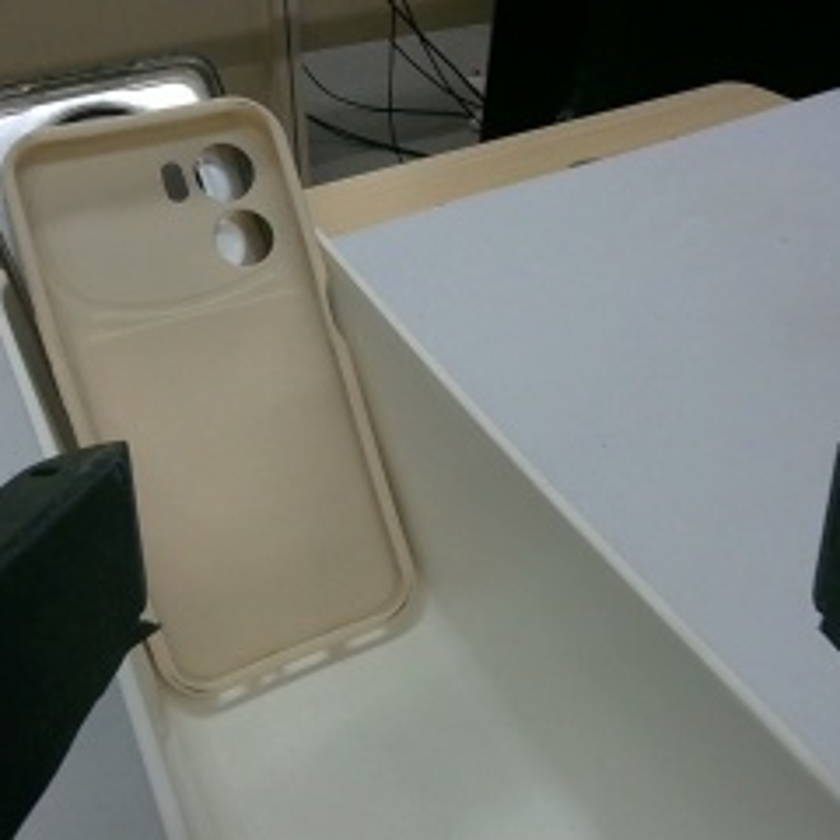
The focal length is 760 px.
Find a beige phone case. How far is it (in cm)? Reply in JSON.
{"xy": [211, 397], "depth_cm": 23.1}
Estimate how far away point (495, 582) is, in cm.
20.6
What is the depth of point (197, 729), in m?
0.220
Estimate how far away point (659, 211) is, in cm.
46.0
